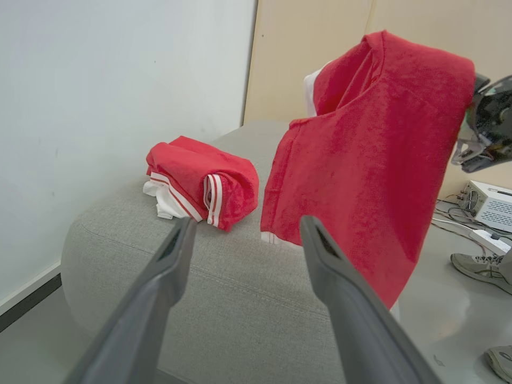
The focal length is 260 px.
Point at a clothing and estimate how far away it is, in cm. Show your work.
Position in the image: (368, 150)
Opposite edges: (285, 135), (439, 187)
Apparent size = sqrt((439 - 285)^2 + (187 - 135)^2) = 163 px
True size: about 14.2 cm
Depth = focal length * true size / apparent size = 260 * 14.2 / 163 = 22.7 cm
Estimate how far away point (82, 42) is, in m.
0.56
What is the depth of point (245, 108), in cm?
145.2
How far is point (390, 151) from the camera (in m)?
0.20
